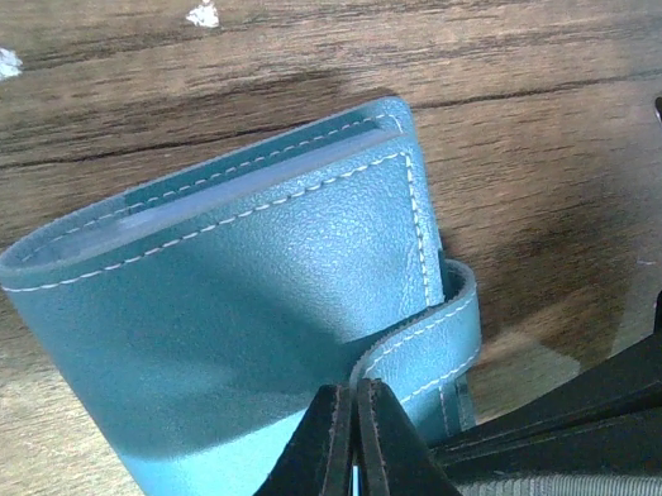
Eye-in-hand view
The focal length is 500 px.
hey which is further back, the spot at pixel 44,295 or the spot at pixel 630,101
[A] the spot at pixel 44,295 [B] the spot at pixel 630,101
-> B
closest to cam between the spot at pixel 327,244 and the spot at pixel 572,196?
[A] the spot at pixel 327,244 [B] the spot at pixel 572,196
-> A
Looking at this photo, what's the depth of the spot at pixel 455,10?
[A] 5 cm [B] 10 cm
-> B
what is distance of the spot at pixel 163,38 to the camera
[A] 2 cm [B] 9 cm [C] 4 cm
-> B
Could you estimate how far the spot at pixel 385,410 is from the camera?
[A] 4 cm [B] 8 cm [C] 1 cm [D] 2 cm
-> B
